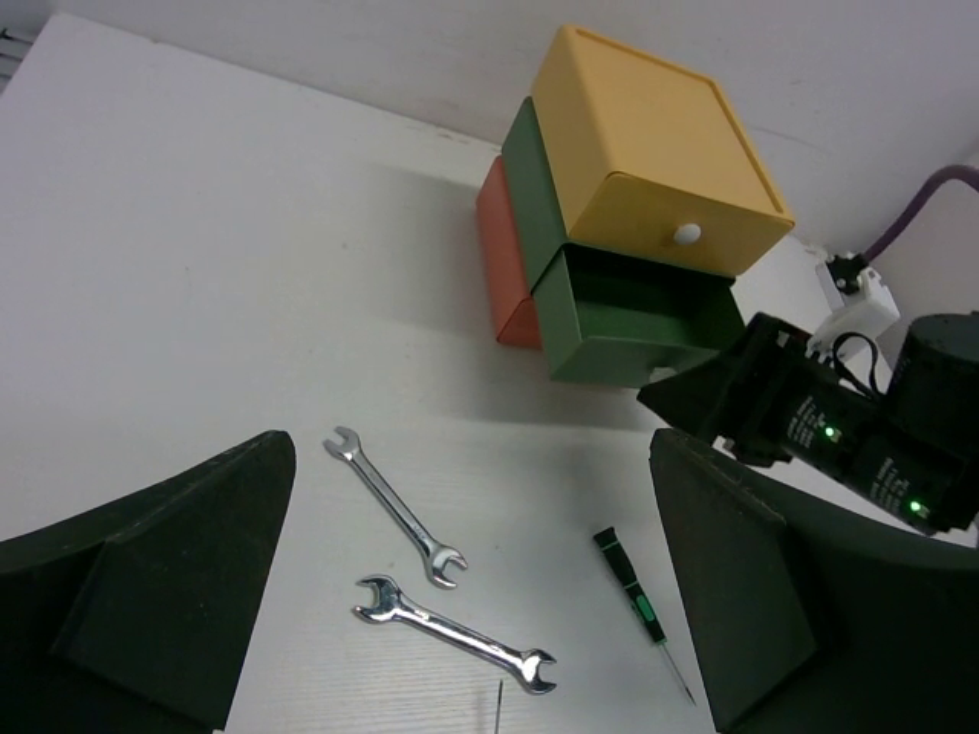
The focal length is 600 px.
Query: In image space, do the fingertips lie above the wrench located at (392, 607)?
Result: Yes.
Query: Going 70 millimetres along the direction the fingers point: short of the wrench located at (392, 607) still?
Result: No.
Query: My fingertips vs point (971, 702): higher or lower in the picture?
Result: In the picture, the fingertips appear higher than point (971, 702).
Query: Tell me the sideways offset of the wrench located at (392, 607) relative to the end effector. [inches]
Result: It's 2.5 inches left.
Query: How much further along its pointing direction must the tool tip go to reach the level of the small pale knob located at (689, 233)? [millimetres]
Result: 308 millimetres.
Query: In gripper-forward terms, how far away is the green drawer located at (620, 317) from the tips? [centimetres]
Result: 31.6 centimetres ahead.
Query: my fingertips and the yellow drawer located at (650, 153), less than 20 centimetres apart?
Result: No.
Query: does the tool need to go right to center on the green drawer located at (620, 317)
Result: Yes.
